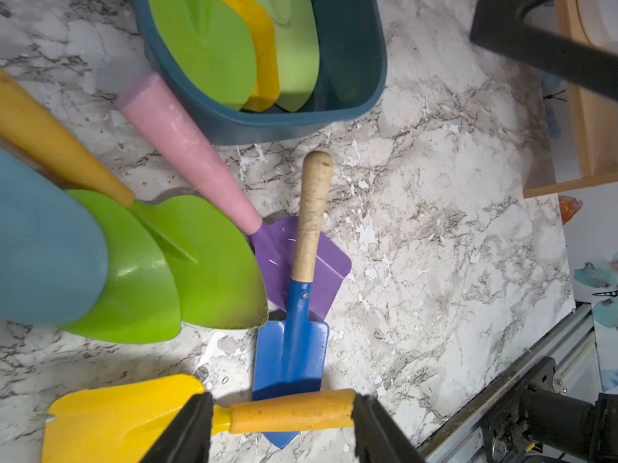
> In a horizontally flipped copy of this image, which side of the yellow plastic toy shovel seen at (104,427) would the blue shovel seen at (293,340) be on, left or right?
left
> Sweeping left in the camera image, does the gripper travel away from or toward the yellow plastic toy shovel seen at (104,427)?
toward
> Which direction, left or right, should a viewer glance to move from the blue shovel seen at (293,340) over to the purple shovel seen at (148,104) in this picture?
left
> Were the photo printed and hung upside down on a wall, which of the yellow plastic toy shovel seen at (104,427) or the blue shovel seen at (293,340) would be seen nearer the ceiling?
the yellow plastic toy shovel
